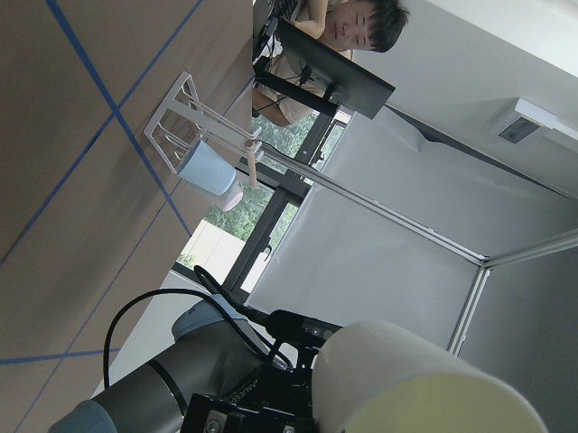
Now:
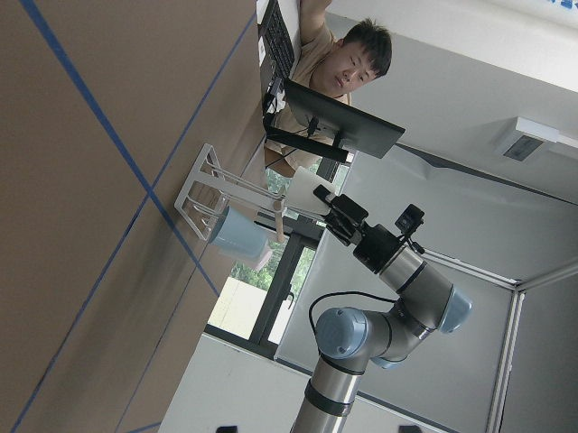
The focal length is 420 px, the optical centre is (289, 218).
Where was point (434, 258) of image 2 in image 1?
[409, 225]
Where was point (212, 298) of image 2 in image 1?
[183, 235]
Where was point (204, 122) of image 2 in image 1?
[183, 47]
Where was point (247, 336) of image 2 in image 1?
[220, 282]
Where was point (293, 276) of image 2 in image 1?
[272, 230]
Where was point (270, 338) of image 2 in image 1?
[243, 287]
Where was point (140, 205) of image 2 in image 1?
[104, 123]
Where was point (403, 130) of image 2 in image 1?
[393, 88]
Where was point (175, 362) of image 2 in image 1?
[139, 292]
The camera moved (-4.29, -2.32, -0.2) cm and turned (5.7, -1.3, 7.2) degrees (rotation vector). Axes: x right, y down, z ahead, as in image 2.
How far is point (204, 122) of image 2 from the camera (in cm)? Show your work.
In image 1: (183, 47)
Lens distortion: small
Without the rotation = (183, 47) rotated by (-5.7, 1.3, -7.2) degrees = (179, 108)
Shift in x = 179 − 204 = -25 px
Pixels from centre = 179 − 289 = -110 px
Depth = (focal length × move right − pixels from centre × move ahead) / shift = (420 × (-4.29) − (-110) × (-0.2)) / (-25) = (-1801.8 − 22) / (-25) = -1823.8 / (-25) = 73.0 cm
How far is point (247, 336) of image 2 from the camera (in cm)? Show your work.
In image 1: (220, 282)
Lens distortion: small
Without the rotation = (220, 282) rotated by (-5.7, 1.3, -7.2) degrees = (240, 333)
Shift in x = 240 − 247 = -7 px, too small to triangulate
Depth ≈ 270.6 cm
